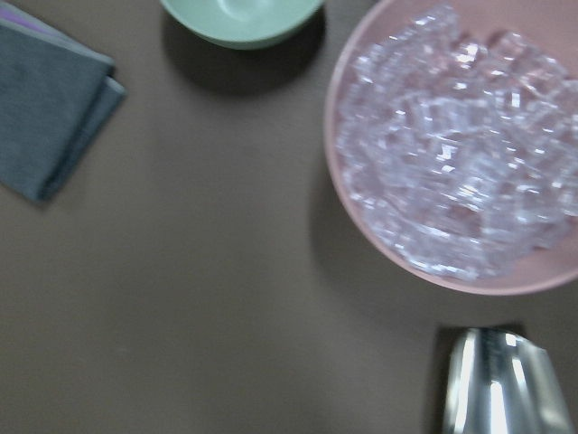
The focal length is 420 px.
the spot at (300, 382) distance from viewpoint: 33.1 cm
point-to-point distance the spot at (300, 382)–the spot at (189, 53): 27.6 cm
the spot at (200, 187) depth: 33.4 cm
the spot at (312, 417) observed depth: 33.0 cm
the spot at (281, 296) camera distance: 33.2 cm
